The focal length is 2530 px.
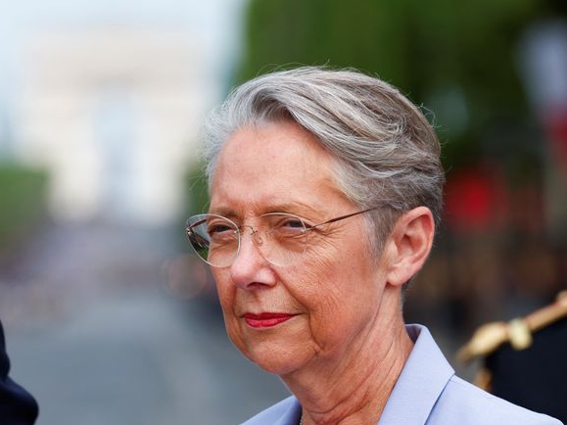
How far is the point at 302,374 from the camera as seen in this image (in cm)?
453

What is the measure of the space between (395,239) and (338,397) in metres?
0.30

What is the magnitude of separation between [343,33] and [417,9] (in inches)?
172

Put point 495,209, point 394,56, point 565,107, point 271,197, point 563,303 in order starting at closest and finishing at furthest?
point 271,197 < point 563,303 < point 394,56 < point 565,107 < point 495,209

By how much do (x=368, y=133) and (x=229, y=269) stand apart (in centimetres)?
38

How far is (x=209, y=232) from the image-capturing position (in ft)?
15.3

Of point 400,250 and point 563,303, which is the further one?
point 563,303

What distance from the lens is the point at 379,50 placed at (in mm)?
38255

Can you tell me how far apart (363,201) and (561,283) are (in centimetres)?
3900

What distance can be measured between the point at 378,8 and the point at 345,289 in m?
33.8

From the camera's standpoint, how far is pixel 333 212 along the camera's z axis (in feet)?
14.3

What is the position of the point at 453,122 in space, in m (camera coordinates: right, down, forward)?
(3.56, -1.87, 52.98)

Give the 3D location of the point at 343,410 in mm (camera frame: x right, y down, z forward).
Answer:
(108, 357, 4567)

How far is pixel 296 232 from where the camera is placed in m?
4.36

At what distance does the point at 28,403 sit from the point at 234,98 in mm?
768

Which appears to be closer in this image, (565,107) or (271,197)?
(271,197)

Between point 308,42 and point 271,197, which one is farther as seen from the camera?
point 308,42

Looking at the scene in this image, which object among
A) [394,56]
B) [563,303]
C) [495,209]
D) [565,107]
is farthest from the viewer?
[495,209]

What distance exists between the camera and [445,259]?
160 ft

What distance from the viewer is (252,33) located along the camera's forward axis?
212ft

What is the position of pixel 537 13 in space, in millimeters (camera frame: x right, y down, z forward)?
(3171, -2492, 31699)

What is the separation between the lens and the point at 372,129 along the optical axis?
4340 millimetres

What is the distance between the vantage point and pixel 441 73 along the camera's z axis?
37227mm
